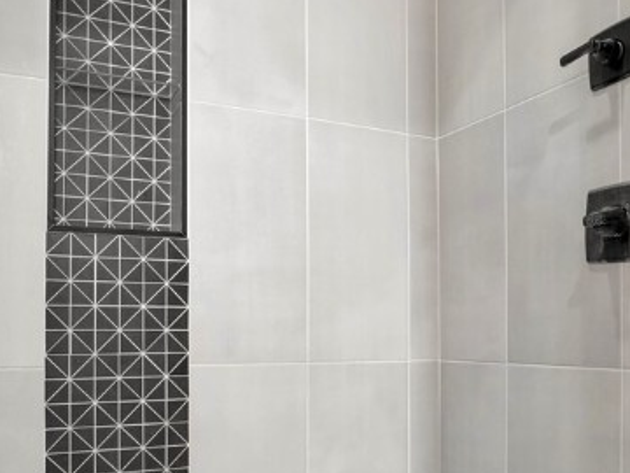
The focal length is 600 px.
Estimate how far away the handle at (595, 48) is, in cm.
121.5
